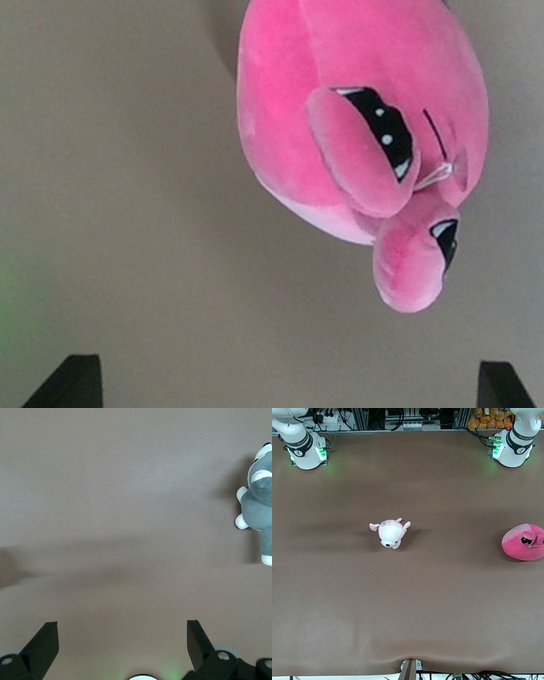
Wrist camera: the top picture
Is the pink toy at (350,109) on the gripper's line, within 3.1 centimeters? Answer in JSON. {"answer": false}
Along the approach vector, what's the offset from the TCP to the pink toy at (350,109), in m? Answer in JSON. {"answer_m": 0.123}
